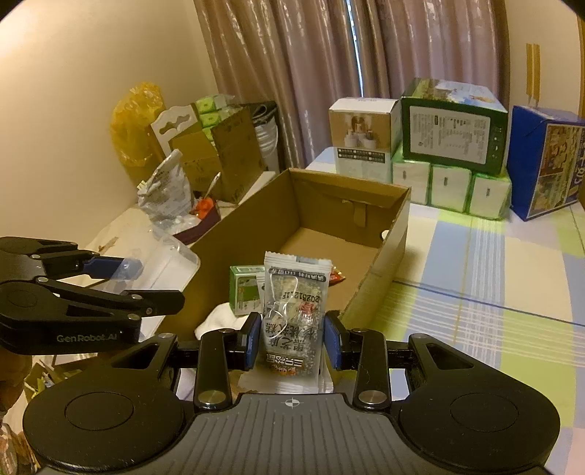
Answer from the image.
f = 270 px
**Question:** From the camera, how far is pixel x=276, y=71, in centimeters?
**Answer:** approximately 138.9 centimeters

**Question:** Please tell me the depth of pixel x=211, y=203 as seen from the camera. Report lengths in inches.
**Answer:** approximately 45.0 inches

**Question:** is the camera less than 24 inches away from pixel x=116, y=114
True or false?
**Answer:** false

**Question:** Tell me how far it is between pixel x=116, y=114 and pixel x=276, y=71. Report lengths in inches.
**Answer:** approximately 38.2 inches

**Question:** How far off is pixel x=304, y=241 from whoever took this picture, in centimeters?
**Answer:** approximately 50.7 centimeters

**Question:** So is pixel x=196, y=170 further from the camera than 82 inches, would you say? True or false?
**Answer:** false

